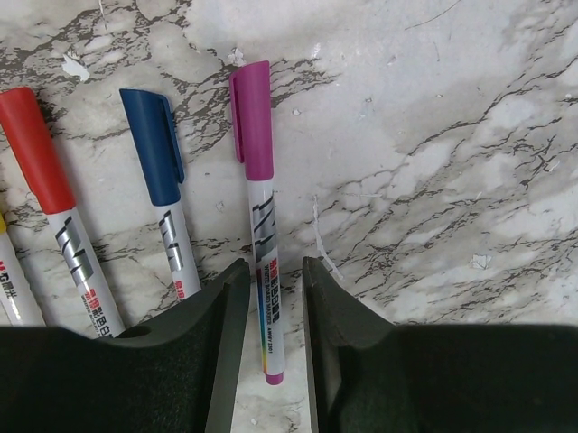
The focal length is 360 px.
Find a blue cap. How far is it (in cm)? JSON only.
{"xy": [147, 108], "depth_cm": 11.9}
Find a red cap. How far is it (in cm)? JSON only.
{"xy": [27, 133], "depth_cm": 11.6}
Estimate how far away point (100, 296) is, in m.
0.138
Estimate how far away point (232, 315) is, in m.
0.104
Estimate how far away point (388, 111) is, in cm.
14.4
